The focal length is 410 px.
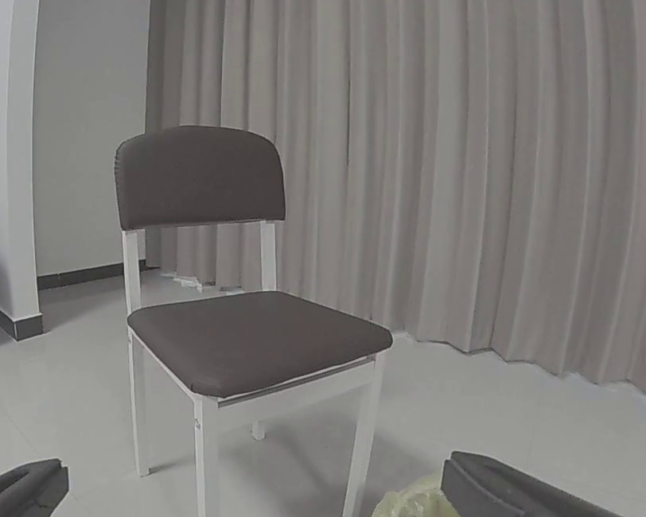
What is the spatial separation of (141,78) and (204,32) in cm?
61.9

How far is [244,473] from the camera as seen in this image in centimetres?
92.3

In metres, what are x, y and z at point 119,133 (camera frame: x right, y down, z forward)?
(-1.358, -0.869, 2.507)

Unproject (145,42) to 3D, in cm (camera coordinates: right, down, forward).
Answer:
(-122.7, -157.9, 256.8)

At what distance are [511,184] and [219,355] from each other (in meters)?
1.519

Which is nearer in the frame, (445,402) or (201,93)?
(445,402)

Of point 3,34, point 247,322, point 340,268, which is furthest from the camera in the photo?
point 340,268

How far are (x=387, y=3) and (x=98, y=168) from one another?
1.997 m

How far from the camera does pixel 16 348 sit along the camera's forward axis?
4.457 feet

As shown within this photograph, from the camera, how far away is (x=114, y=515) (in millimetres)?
704

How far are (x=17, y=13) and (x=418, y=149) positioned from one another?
6.051 feet

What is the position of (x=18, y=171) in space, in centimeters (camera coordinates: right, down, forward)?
(-123.5, -37.1, 137.9)

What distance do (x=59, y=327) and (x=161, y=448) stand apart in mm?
1068

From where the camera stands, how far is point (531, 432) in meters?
1.183

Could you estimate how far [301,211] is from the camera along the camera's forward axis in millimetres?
2169

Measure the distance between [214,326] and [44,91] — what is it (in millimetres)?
2279

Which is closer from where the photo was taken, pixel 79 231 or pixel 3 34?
pixel 3 34

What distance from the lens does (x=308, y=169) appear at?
2119 millimetres

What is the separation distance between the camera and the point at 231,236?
93.43 inches

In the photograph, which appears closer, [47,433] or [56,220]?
[47,433]

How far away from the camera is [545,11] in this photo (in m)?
1.431

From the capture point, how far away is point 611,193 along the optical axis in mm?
1443

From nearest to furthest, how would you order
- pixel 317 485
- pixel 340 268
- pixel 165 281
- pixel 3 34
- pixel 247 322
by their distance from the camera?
pixel 247 322
pixel 317 485
pixel 3 34
pixel 340 268
pixel 165 281
